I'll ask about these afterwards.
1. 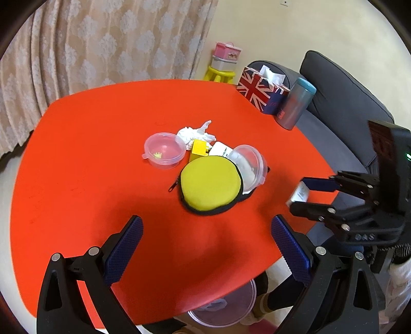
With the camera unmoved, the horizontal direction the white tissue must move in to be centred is left.
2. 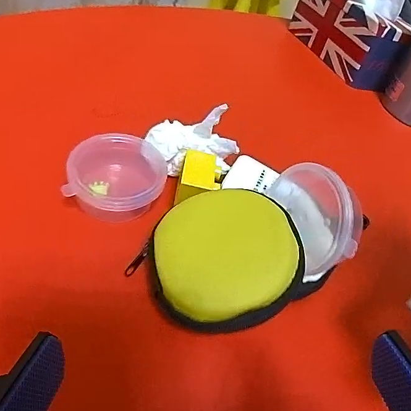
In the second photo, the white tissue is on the right.
